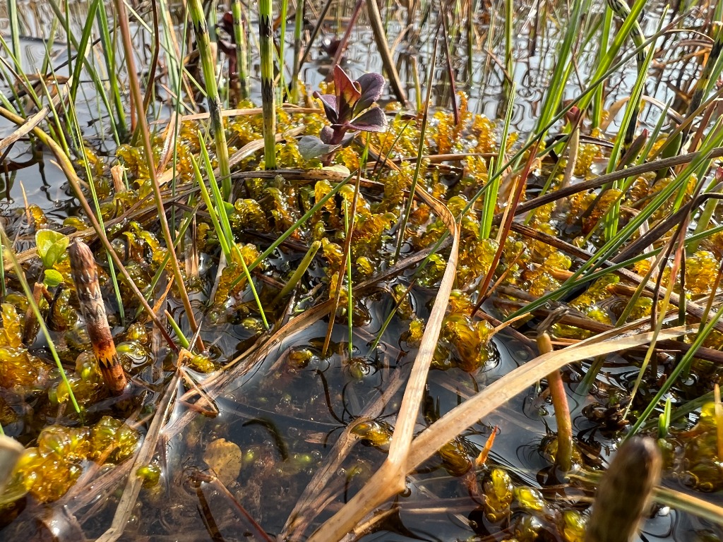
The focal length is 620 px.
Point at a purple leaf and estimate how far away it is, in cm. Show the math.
Position in the image: (344, 94)
Edges: (337, 64), (347, 121)
Span in pixels = √((347 - 337)² + (121 - 64)²) = 58 px
Actual span ≈ 1.7 cm
Depth = focal length × actual span / span in pixels = 620 × 1.7 / 58 = 18.2 cm
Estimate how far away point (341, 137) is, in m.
0.19
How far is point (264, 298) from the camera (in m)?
0.18
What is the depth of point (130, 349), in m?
0.15
